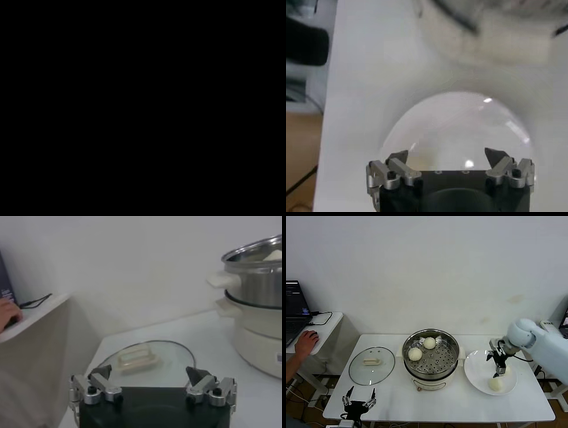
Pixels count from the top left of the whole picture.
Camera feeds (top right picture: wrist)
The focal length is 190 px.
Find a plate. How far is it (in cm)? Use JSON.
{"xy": [449, 135], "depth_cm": 38.4}
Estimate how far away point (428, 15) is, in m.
0.391
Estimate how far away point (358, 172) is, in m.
0.366
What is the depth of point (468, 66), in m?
0.399
